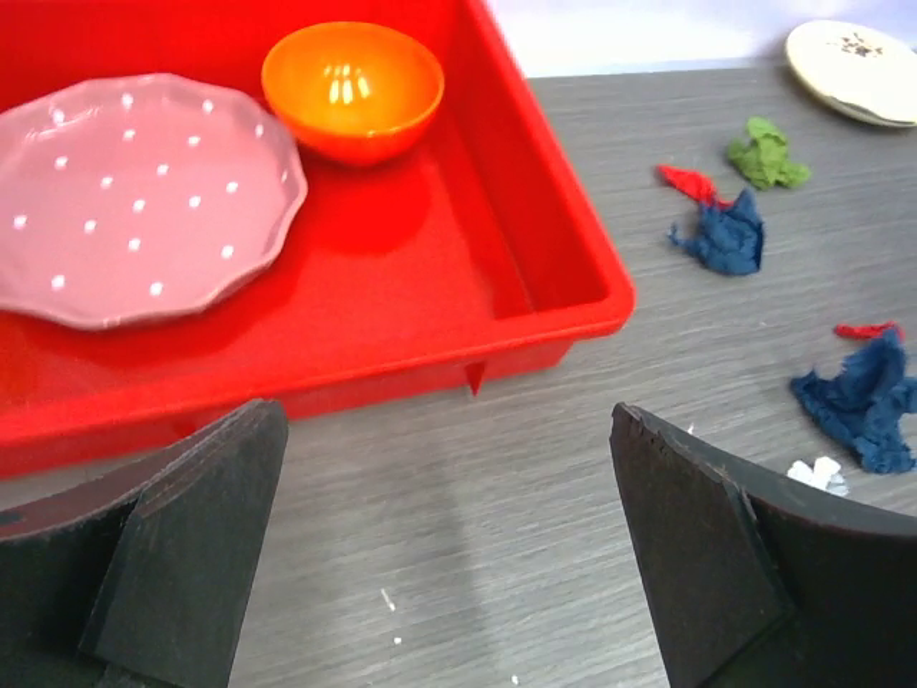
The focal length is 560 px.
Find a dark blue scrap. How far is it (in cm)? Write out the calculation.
Position in the image: (727, 244)
Opposite edges: (686, 252), (762, 226)
Apparent size = √((762 - 686)² + (252 - 226)²) = 80 px
Real size ≈ 5.3 cm
Distance = focal length × real size / apparent size = 560 × 5.3 / 80 = 37.1 cm
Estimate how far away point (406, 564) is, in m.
0.269
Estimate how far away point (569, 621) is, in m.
0.266
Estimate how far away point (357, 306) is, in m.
0.335
